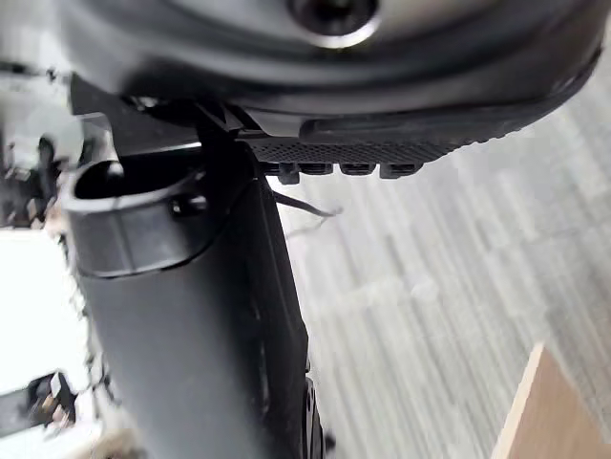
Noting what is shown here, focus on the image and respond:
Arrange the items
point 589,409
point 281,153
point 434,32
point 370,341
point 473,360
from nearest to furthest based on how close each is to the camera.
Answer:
point 434,32
point 281,153
point 589,409
point 473,360
point 370,341

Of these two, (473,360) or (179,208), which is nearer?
(179,208)

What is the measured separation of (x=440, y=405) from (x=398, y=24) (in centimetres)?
92.2

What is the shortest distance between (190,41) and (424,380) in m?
0.906

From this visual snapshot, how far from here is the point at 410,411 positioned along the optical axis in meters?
0.821

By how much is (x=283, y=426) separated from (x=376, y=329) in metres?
0.851

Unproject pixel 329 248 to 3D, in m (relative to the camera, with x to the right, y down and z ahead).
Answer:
(0.064, 0.044, 0.927)

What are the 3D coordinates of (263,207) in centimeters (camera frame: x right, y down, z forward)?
(-1.0, -0.6, 6.4)

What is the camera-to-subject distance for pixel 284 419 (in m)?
0.066

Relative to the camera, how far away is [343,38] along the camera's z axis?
43 mm

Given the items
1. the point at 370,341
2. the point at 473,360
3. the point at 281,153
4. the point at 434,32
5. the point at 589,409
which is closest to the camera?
the point at 434,32

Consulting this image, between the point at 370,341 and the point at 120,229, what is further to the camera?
the point at 370,341

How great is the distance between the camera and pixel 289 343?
0.224 ft

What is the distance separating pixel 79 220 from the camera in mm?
47

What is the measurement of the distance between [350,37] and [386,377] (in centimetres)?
96.0

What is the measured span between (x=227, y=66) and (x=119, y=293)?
0.139ft

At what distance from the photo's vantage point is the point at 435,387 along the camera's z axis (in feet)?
2.480

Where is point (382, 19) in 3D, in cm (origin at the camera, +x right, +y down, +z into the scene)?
(1.0, -3.1, 4.1)

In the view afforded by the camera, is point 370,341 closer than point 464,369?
No

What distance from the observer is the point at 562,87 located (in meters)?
0.052

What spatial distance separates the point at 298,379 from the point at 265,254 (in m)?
0.033

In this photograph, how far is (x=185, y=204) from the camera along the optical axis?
0.157 feet

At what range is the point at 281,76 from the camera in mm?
47
